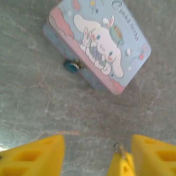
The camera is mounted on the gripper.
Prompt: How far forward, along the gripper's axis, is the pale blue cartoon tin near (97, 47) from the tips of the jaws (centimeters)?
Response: 17.1 centimeters

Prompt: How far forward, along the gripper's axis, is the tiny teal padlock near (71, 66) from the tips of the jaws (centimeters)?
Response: 18.6 centimeters

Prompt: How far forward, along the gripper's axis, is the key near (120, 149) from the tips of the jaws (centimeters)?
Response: 4.2 centimeters

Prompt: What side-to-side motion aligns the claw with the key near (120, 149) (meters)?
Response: right by 0.024 meters

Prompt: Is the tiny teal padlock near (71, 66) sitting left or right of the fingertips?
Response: left

